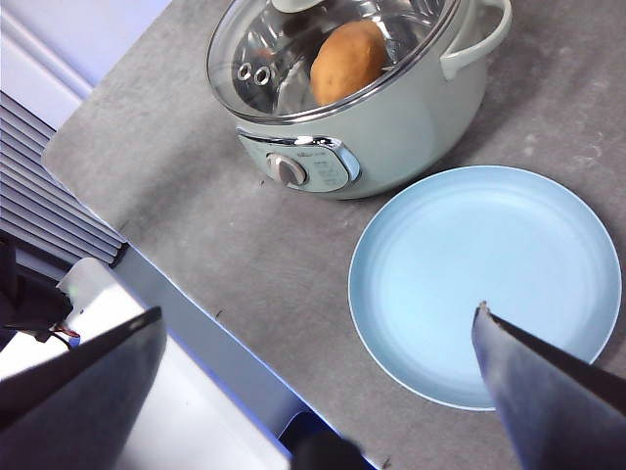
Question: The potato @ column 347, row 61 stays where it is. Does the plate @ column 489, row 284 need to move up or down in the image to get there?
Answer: up

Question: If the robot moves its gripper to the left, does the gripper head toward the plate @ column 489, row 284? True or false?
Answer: False

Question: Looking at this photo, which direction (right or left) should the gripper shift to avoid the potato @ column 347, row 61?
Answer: left

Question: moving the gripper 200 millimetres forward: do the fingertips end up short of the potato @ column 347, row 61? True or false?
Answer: True

